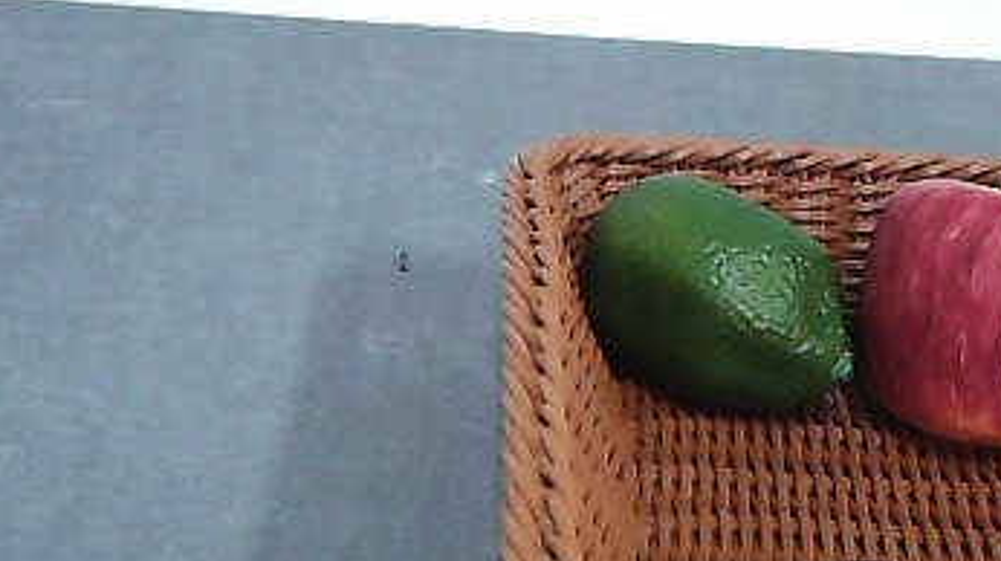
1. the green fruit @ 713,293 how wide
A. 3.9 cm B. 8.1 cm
B
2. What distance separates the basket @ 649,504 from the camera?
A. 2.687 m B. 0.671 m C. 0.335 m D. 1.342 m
C
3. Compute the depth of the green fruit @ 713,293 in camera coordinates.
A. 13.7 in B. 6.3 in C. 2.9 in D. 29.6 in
A
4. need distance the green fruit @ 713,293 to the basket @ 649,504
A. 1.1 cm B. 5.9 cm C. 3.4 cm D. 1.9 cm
B
